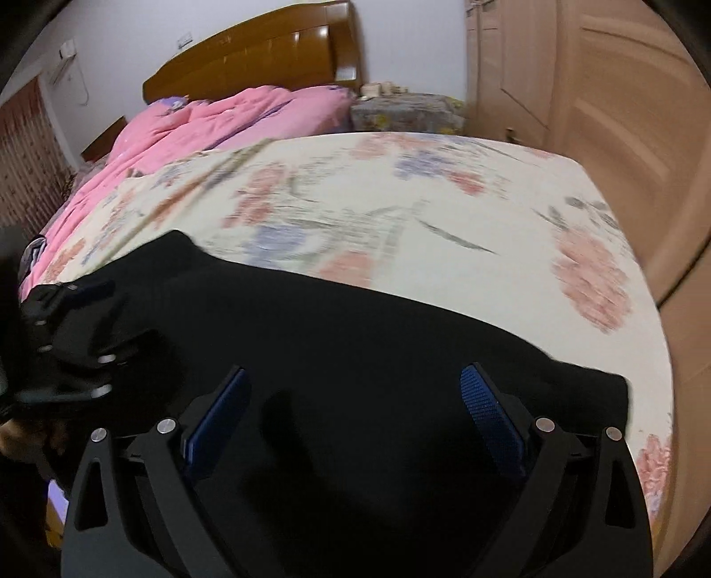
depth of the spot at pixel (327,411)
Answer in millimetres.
About 122 millimetres

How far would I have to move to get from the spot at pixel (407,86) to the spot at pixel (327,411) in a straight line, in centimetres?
About 177.5 centimetres

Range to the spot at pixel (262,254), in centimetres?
About 23.0 centimetres

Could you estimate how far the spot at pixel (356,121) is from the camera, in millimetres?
About 1170 millimetres

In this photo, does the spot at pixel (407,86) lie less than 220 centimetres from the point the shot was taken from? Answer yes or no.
Yes

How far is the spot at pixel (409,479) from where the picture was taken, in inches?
About 3.9 inches

